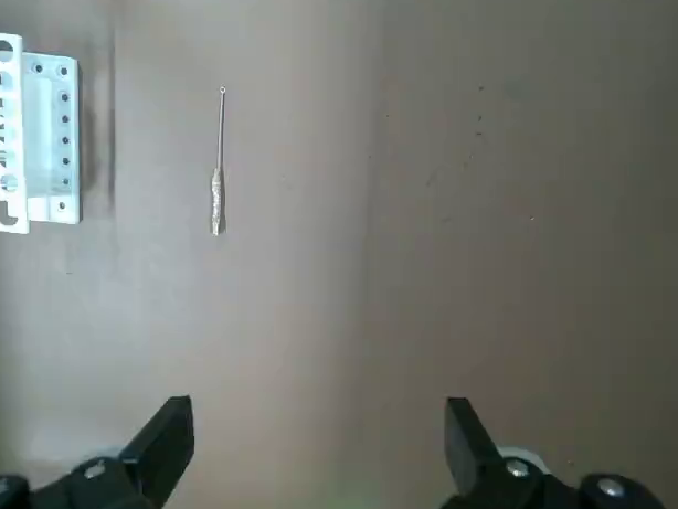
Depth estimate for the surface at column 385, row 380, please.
Approximately 61.6 cm.
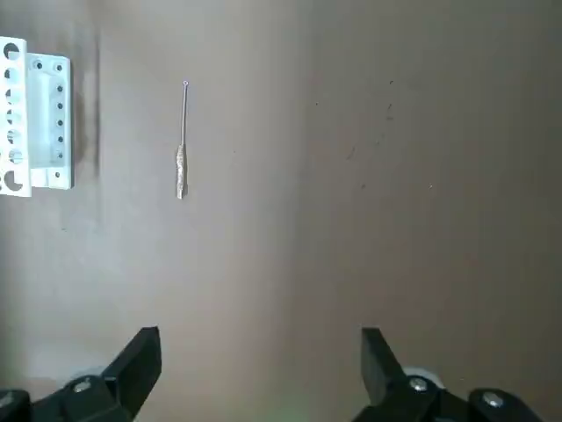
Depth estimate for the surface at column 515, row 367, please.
Approximately 61.2 cm.
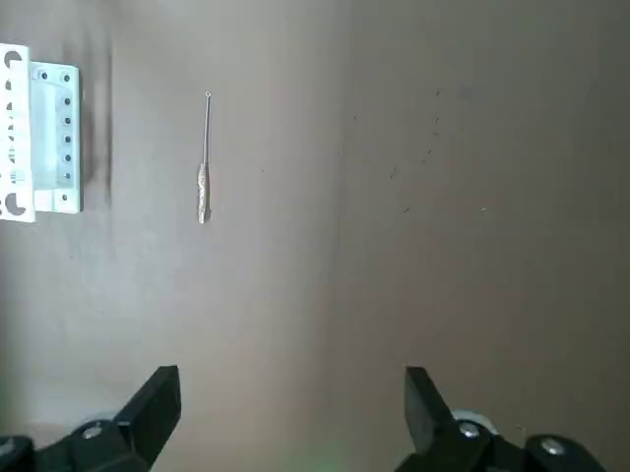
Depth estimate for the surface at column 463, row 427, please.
Approximately 9.7 cm.
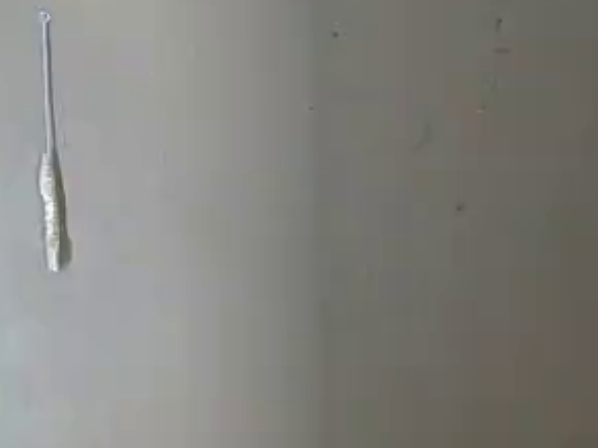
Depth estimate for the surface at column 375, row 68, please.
Approximately 57.9 cm.
